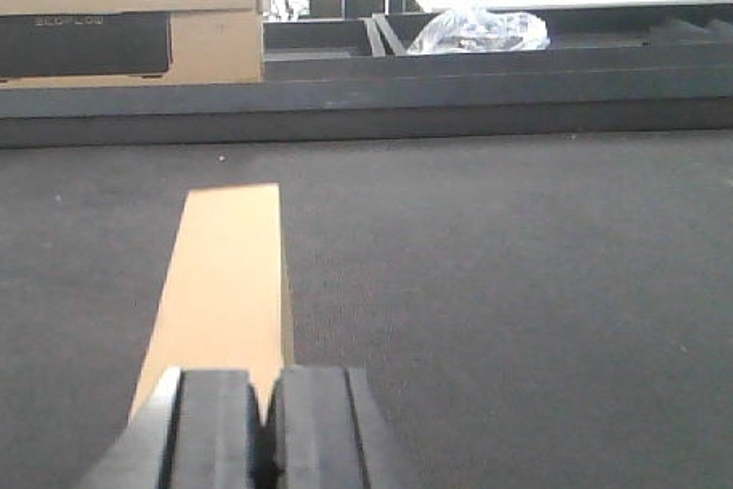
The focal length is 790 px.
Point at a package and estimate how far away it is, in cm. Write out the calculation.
Location: (462, 29)
Edges: (420, 32), (546, 27)
Apparent size = √((546 − 420)² + (32 − 27)²) = 126 px
Actual size ≈ 26.4 cm
Depth = focal length × actual size / apparent size = 790 × 26.4 / 126 = 165.5 cm
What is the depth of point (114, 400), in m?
0.527
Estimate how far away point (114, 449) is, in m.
0.097
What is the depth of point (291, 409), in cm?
10.2
